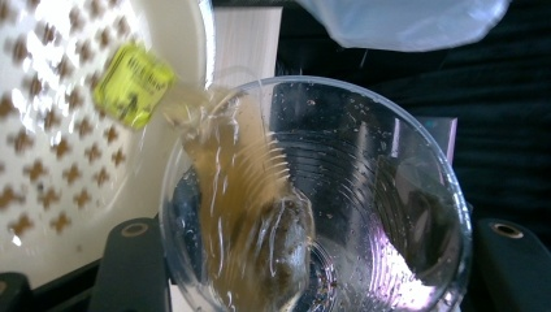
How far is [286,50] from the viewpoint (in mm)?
1960

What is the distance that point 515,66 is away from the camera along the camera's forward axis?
1.312 meters

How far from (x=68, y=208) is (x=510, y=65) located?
5.785 feet

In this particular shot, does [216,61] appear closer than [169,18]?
No

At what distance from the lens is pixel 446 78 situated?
157.9 cm

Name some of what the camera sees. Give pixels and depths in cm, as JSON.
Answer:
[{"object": "strainer", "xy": [59, 161], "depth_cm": 10.3}]

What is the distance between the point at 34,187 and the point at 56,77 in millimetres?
39

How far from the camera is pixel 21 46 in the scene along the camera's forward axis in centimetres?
8.9

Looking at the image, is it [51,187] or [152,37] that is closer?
[51,187]

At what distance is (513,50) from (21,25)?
174.9 centimetres

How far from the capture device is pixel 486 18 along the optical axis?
202 mm

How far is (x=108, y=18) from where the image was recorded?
4.49 inches

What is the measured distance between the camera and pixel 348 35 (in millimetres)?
236

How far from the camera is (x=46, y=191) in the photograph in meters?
0.100

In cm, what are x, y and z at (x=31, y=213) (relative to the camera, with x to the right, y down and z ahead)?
(-8.5, 2.0, 9.8)

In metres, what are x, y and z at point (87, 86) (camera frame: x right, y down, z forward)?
(-0.073, -0.027, 0.109)

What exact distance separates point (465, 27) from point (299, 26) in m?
1.616

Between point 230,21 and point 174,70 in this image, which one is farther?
point 230,21
